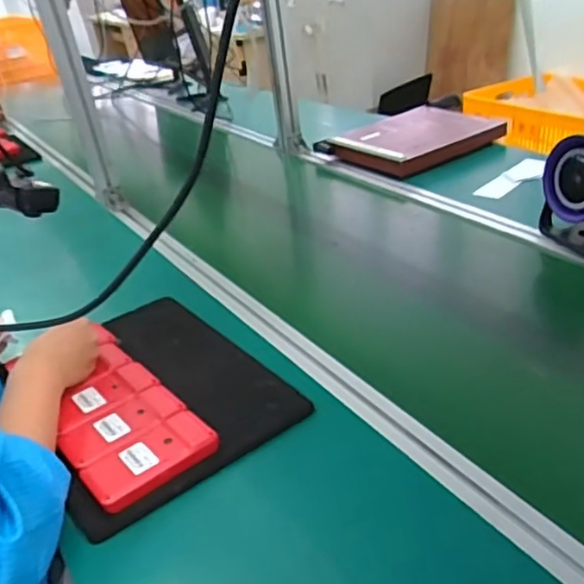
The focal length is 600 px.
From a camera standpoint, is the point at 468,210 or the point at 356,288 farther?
the point at 356,288

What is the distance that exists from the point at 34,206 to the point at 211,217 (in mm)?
1669

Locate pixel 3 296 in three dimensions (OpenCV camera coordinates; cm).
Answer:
(-48.8, 1.0, 105.7)

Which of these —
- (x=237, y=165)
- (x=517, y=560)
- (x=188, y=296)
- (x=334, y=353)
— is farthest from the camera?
(x=237, y=165)

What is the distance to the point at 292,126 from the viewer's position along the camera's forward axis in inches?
61.10

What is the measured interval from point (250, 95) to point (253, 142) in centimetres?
29.6

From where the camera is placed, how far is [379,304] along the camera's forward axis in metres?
1.544

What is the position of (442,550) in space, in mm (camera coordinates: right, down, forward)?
(125, 215, 474)

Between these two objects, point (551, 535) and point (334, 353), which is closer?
point (551, 535)

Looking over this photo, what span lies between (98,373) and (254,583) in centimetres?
33.8

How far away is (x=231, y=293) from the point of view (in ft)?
3.046

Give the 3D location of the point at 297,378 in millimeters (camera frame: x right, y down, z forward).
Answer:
(6, 102, 697)

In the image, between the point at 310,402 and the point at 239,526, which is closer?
the point at 239,526

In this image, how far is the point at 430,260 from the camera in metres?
1.311

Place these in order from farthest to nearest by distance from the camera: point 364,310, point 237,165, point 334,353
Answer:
point 237,165
point 334,353
point 364,310

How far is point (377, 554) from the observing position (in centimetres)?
49.0

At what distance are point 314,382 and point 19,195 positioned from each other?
37.8 centimetres

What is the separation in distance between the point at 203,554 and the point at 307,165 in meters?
1.189

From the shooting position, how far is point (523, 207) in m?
1.072

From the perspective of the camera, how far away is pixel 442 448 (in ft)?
1.850

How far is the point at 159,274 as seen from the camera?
0.980 meters

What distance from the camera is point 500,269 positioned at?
1.113m

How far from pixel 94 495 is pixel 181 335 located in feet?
0.948
